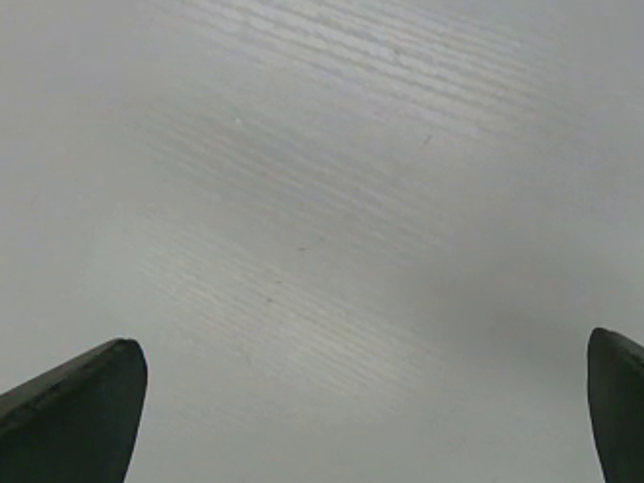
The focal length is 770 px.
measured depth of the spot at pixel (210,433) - 330 mm
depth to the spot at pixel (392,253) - 291 mm
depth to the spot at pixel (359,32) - 283 mm
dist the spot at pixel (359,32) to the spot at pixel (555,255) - 108 mm
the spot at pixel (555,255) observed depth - 270 mm
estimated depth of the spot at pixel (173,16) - 308 mm
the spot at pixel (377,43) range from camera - 281 mm
